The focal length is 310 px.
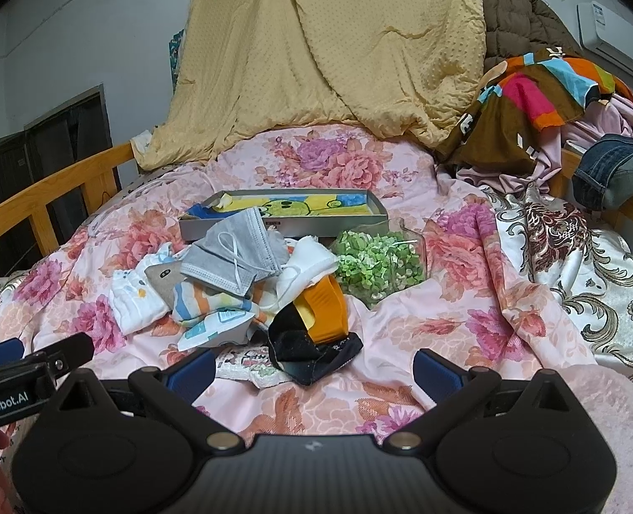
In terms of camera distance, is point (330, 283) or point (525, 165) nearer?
point (330, 283)

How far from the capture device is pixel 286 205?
2.217 feet

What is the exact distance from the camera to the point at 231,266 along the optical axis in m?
0.315

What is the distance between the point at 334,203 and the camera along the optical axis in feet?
2.231

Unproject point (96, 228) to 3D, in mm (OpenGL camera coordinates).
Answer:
(-375, 55, -431)

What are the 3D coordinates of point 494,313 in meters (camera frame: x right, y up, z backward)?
(0.221, -0.068, -0.335)

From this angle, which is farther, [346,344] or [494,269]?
[494,269]

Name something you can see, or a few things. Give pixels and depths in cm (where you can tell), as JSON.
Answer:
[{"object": "grey tray", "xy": [286, 226]}, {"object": "grey face mask", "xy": [235, 253], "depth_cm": 31.7}, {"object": "striped sock", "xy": [210, 303], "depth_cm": 28.7}]

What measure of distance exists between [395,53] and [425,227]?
0.766 m

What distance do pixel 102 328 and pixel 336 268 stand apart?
1.024 feet

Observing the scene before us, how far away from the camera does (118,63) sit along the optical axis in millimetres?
1138

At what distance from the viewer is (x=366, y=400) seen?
247mm

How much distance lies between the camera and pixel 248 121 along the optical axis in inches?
34.70

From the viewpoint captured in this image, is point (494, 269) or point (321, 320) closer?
point (321, 320)

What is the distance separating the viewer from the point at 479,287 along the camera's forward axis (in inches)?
15.44

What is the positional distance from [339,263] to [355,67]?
0.822 m

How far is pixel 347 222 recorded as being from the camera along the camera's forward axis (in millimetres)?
473

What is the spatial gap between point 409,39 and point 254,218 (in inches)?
38.70
